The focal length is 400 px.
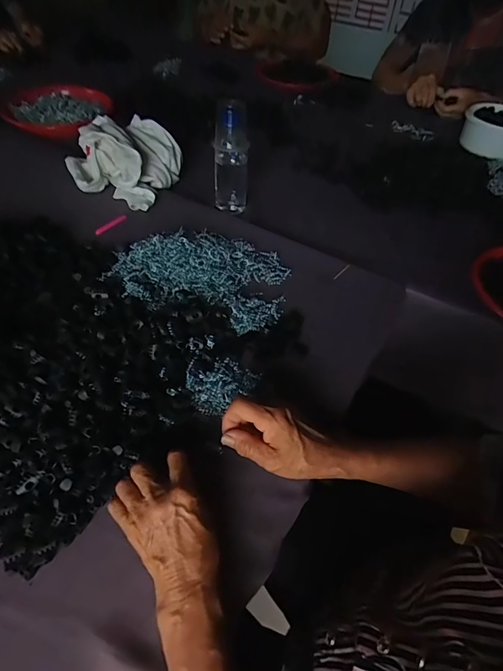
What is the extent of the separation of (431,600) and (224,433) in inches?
8.73

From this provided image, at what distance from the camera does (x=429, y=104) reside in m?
1.137

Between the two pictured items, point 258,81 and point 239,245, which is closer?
point 239,245

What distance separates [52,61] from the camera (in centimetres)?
121.5

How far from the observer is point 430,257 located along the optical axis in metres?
0.707

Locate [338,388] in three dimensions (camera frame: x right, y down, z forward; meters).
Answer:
(0.115, 0.070, 0.530)

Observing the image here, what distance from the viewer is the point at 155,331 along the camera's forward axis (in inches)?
19.47

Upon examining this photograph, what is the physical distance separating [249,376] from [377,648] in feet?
0.974

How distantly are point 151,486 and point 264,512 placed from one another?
0.383 feet

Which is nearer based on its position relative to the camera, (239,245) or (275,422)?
(275,422)

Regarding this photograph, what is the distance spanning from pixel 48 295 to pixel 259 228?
35.8cm

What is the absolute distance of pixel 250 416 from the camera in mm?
392

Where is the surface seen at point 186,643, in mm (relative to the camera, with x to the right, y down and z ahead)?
(-47, 225, 293)

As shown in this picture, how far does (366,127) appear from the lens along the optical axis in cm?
105.7

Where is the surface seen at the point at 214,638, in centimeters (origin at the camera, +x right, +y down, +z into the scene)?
(-2.7, 22.3, 29.5)

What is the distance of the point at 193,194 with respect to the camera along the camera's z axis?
2.608 ft

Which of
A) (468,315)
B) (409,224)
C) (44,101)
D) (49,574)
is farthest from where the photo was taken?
(44,101)

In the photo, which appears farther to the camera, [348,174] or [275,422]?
[348,174]

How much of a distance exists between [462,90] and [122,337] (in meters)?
1.101

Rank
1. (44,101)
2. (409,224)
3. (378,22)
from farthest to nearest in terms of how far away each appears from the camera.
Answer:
1. (378,22)
2. (44,101)
3. (409,224)

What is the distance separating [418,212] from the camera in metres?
0.812

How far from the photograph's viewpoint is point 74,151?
31.69 inches

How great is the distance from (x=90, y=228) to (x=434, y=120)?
98.6 cm
